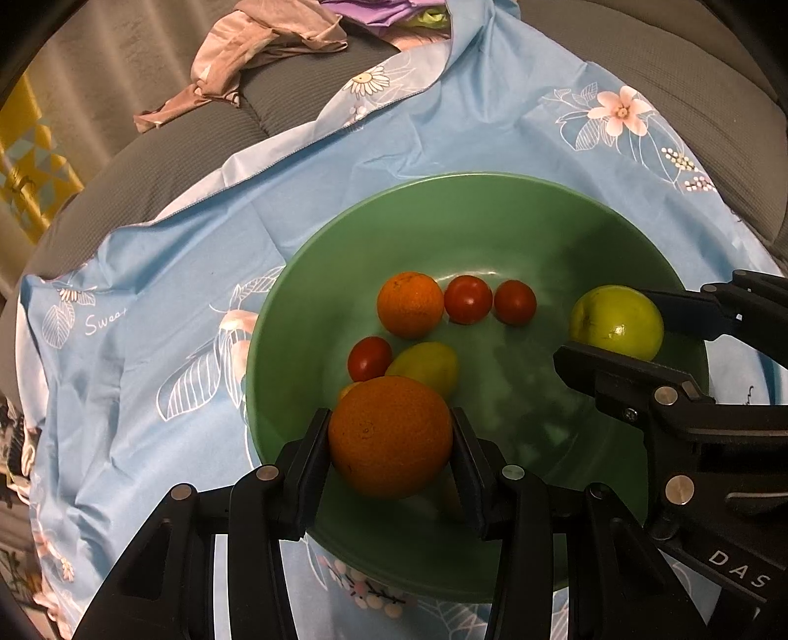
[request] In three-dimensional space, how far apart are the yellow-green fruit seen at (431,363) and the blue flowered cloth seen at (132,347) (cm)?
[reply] approximately 35.2cm
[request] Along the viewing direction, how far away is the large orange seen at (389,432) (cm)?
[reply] approximately 9.1cm
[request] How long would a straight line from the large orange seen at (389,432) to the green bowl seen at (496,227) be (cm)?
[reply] approximately 15.0cm
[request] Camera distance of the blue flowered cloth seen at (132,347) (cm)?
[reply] approximately 26.7cm
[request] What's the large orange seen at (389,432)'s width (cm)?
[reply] approximately 4.1cm
